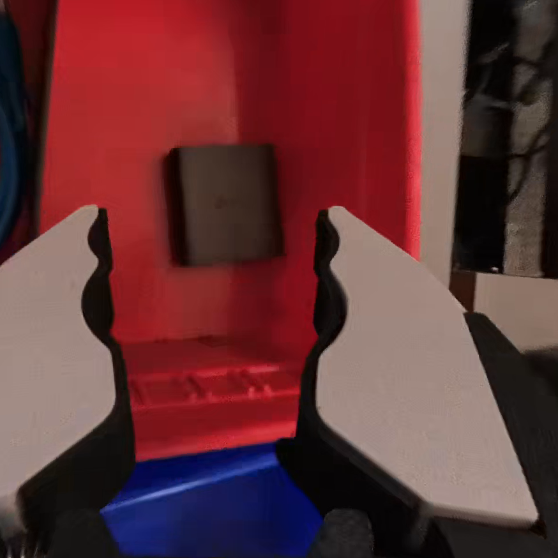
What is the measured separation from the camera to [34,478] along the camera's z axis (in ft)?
0.21

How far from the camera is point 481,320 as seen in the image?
0.10 m

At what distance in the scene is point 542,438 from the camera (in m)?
0.08

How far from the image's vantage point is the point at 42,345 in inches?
3.18

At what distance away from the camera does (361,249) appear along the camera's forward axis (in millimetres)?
111

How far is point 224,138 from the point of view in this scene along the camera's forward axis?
10.54 inches

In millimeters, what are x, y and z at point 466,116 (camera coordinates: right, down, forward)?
(133, -121, 389)

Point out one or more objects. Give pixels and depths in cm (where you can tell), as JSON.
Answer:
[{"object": "black divider", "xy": [55, 29]}, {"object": "switch", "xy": [228, 205], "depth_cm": 25.4}]

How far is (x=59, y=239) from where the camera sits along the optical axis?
106 millimetres

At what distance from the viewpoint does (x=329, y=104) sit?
0.774ft
